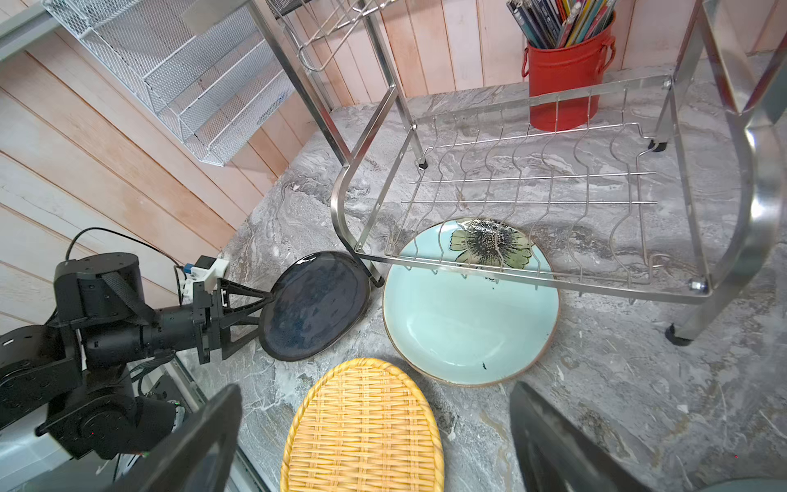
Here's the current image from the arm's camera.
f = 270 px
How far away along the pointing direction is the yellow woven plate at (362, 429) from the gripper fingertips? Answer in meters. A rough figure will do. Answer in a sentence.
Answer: Only counting the approach direction, the yellow woven plate at (362, 429) is forward of the fingertip plane by 0.12 meters.
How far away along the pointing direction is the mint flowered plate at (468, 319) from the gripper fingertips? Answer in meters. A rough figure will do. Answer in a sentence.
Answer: Only counting the approach direction, the mint flowered plate at (468, 319) is forward of the fingertip plane by 0.18 meters.
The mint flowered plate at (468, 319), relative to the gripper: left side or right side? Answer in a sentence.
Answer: To reach the mint flowered plate at (468, 319), the hand has to go right.
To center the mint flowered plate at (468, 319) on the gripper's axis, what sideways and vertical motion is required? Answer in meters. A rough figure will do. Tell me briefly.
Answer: Shift 0.11 meters right and 0.13 meters down.
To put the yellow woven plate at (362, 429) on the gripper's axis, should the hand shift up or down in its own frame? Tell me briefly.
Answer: It's down in the gripper's frame.
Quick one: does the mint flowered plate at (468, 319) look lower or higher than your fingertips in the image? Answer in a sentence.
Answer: In the image, the mint flowered plate at (468, 319) appears higher than the fingertips.
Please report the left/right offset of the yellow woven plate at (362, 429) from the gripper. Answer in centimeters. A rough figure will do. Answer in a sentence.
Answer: In the left-right direction, the yellow woven plate at (362, 429) is displaced from the claw by 1 centimeter left.
